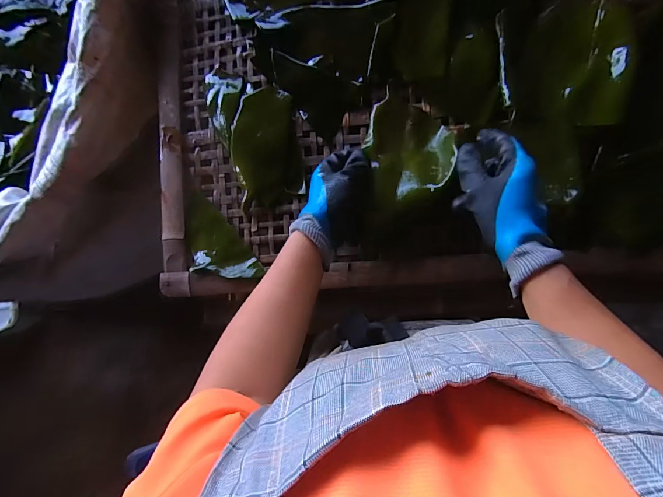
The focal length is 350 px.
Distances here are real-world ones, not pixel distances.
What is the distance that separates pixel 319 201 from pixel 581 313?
0.917 feet

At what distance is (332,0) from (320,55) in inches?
3.41

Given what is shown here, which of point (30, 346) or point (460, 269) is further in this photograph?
point (30, 346)

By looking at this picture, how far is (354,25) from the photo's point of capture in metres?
0.481

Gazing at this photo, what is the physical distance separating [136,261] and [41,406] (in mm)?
1140

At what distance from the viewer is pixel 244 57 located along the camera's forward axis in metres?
0.527

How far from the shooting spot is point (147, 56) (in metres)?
0.583

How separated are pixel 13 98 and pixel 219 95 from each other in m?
0.613

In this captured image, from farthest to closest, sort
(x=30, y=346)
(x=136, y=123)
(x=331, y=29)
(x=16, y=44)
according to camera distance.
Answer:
1. (x=30, y=346)
2. (x=16, y=44)
3. (x=136, y=123)
4. (x=331, y=29)

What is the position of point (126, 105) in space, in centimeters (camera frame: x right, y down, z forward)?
(-35.0, -24.5, 60.2)

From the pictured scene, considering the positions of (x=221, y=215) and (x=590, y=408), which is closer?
(x=590, y=408)

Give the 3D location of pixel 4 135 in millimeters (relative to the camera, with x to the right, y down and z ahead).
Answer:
(-720, -249, 776)

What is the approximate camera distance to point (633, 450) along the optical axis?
15.2cm

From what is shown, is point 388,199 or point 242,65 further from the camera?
point 242,65

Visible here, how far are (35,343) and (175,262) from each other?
136.3 centimetres

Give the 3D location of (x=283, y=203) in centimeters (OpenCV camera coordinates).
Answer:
(-6.9, -6.5, 50.9)

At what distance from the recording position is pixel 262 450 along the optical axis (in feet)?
0.623

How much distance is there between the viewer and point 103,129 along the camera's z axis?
586 mm

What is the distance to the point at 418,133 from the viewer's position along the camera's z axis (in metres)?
0.483

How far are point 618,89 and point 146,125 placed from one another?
2.406 ft

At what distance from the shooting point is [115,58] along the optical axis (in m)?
0.542

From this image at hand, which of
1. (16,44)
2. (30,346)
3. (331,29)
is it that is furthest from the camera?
(30,346)

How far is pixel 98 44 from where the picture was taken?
0.513m
